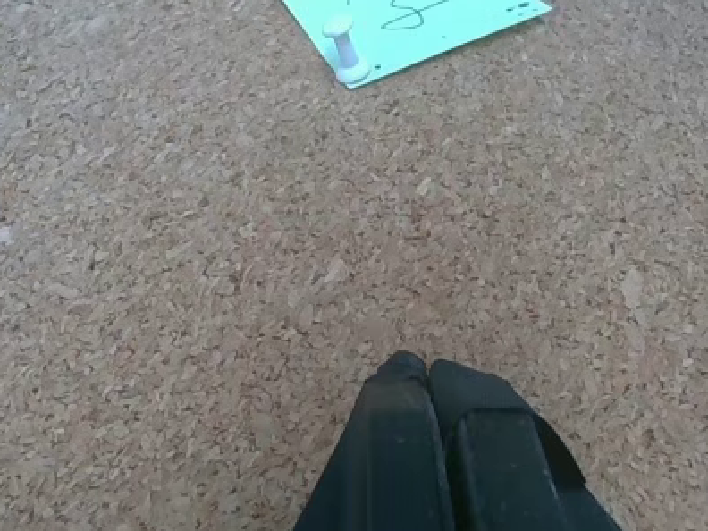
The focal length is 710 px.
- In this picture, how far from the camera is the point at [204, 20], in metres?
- 0.170 m
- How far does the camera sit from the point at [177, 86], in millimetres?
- 154 mm
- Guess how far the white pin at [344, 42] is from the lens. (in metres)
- 0.149 m
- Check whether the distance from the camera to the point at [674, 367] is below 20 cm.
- yes
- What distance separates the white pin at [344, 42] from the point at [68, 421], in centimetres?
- 9.2 cm
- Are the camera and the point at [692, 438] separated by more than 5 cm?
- yes
